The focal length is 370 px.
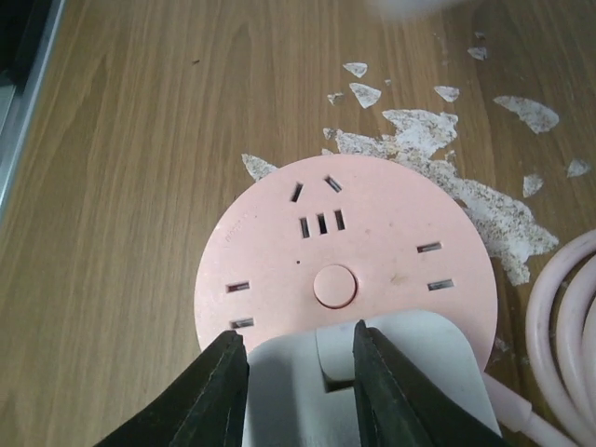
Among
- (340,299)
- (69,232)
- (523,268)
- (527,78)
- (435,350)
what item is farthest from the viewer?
(69,232)

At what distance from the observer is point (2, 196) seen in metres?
0.204

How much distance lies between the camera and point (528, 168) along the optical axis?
0.151 metres

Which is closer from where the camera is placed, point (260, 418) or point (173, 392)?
point (173, 392)

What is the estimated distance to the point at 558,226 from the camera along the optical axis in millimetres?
141

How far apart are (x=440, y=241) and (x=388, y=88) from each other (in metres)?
0.093

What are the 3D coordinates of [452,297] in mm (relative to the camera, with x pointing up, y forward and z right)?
(-22, 111, 47)

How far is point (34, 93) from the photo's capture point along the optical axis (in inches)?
9.01

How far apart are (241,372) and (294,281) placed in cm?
3.9

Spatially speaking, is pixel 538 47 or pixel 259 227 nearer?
pixel 259 227

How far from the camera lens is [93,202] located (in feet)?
0.621

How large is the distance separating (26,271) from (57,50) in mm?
152

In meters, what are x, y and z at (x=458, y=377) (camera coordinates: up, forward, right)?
(-0.036, 0.085, 0.037)

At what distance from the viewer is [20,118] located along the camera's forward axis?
223 mm

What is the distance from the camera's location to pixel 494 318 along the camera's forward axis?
10.8cm

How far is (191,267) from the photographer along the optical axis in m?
0.166

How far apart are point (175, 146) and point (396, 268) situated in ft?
0.437
